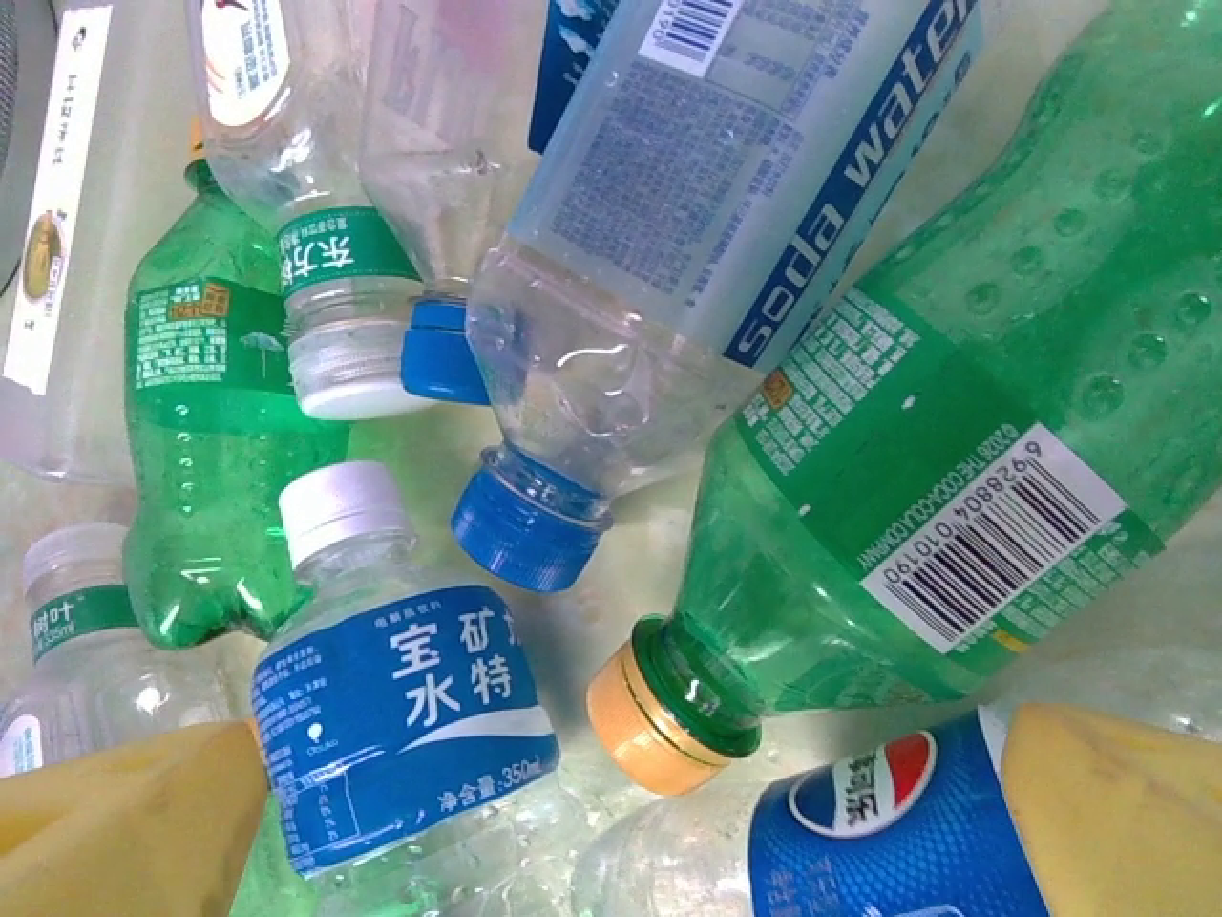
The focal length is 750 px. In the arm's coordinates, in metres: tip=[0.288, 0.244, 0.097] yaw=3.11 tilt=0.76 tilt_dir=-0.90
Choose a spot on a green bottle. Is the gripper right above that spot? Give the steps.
Green bottle: pixel (986, 434)
Spot straight below the gripper: (753, 693)
Error right in the image ≈ 0.040 m
Error up in the image ≈ 0.038 m
Image right, in the arm's axes = (cos(yaw), sin(yaw)) = (cos(3.11), sin(3.11)) = (-1.000, 0.032)
Image up, in the arm's axes = (-sin(yaw), cos(yaw)) = (-0.032, -1.000)
Move = error right · image right + error up · image up = 0.040 · (-1.000, 0.032) + 0.038 · (-0.032, -1.000) = (-0.041, -0.037) m
New position = tip + move = (0.288, 0.244) + (-0.041, -0.037) = (0.247, 0.207) m
Length of the move = √((-0.041)² + (-0.037)²) = 0.055 m
Lined up (within 0.02 m)? 0.055 ≥ 0.02, so no
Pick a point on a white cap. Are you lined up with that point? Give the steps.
White cap: pixel (333, 505)
Spot straight below the gripper: (753, 693)
Error right in the image ≈ -0.106 m
Error up in the image ≈ 0.037 m
Image right, in the arm's axes = (cos(yaw), sin(yaw)) = (cos(3.11), sin(3.11)) = (-1.000, 0.032)
Image up, in the arm's axes = (-sin(yaw), cos(yaw)) = (-0.032, -1.000)
Move = error right · image right + error up · image up = -0.106 · (-1.000, 0.032) + 0.037 · (-0.032, -1.000) = (0.105, -0.040) m
New position = tip + move = (0.288, 0.244) + (0.105, -0.040) = (0.393, 0.204) m
Length of the move = √(0.105² + (-0.040)²) = 0.112 m
Lined up (within 0.02 m)? 0.112 ≥ 0.02, so no
